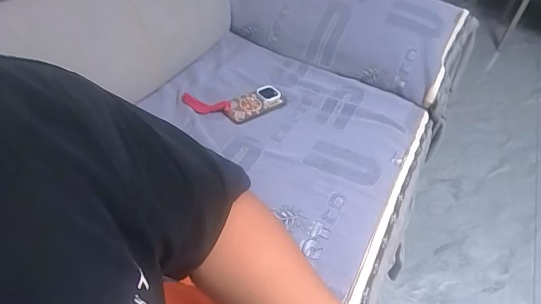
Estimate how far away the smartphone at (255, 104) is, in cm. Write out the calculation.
Edge pixels: (226, 116), (280, 92)
True size parallel to the image plane: about 13.5 cm
Apparent size = sqrt((280 - 226)^2 + (116 - 92)^2) = 59 px
Focal length: about 410 px
Distance from the camera = focal length * true size / apparent size = 410 * 13.5 / 59 = 93.8 cm
